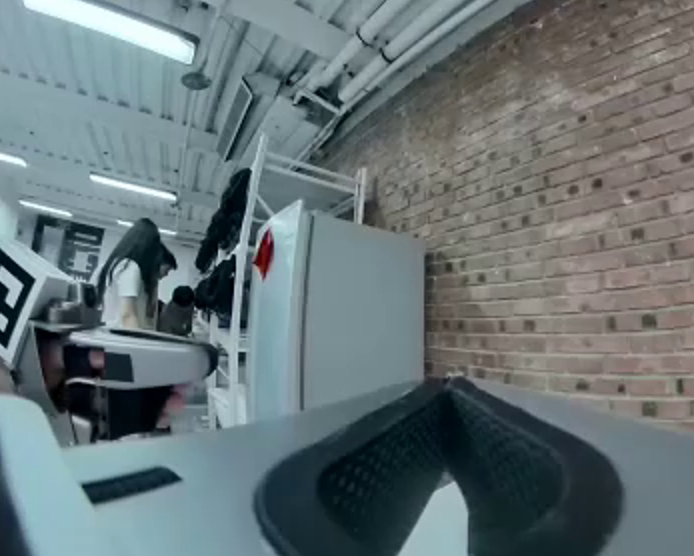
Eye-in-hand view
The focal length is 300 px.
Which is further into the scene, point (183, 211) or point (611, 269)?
point (183, 211)
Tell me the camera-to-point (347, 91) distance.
around 1.70m
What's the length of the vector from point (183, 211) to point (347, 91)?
around 3.58m
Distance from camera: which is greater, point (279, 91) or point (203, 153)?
point (203, 153)
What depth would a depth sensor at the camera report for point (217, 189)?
around 4.32m
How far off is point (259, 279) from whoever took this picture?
around 1.22m
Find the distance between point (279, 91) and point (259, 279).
around 1.68m
